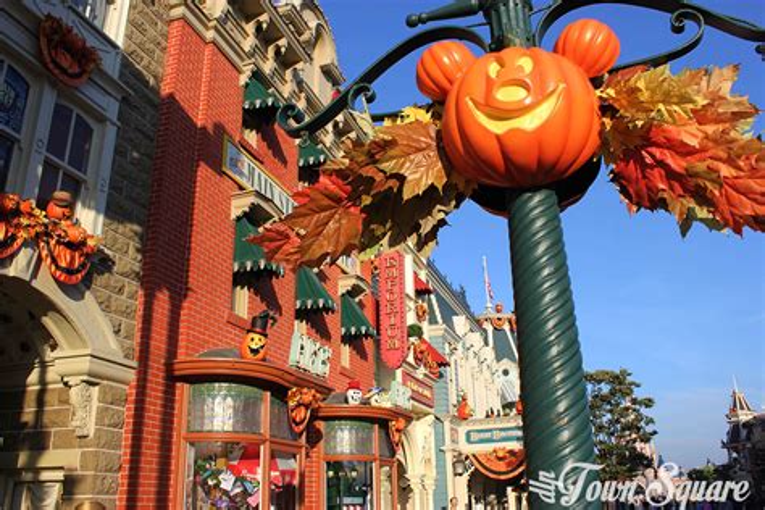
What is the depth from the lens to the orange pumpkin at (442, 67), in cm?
301.4
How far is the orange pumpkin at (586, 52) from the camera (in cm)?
287.1
